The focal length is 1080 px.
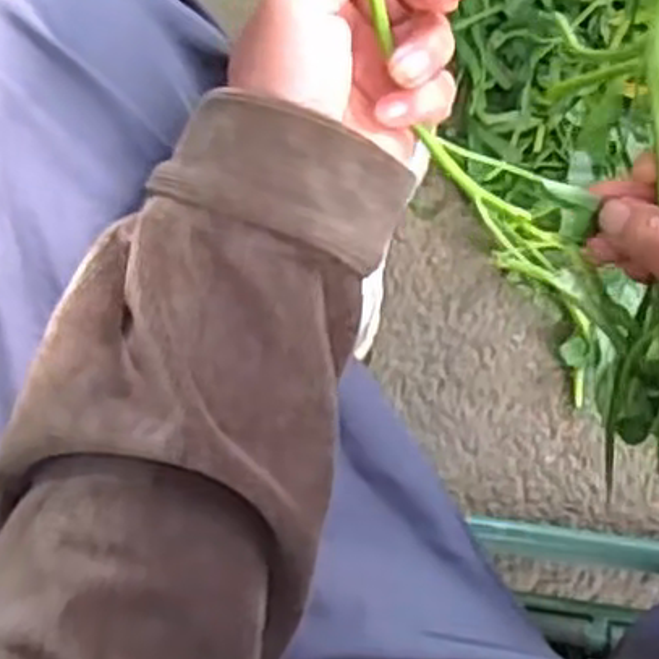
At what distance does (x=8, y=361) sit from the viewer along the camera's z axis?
381mm

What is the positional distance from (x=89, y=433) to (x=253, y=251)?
7.3 centimetres

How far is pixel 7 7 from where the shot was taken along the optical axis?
0.353 meters

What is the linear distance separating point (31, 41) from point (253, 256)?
0.104 metres

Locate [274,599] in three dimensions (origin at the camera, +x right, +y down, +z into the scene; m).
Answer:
(-0.017, 0.086, 0.365)

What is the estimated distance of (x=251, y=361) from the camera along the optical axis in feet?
1.146

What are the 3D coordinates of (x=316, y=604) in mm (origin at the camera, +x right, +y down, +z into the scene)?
(-4, 93, 389)

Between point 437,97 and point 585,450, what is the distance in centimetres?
48.0

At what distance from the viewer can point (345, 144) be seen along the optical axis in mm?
345

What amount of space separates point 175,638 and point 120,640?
1.6 cm

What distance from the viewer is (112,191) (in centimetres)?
36.6

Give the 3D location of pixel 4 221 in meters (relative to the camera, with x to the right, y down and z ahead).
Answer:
(-0.108, -0.037, 0.367)

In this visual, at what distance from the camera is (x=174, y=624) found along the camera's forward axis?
1.101 ft

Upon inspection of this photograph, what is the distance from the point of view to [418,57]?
36.2 centimetres

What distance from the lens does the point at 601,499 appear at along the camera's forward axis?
0.793 meters

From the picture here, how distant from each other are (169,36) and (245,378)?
132 mm

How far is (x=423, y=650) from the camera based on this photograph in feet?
1.314

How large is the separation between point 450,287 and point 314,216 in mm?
486
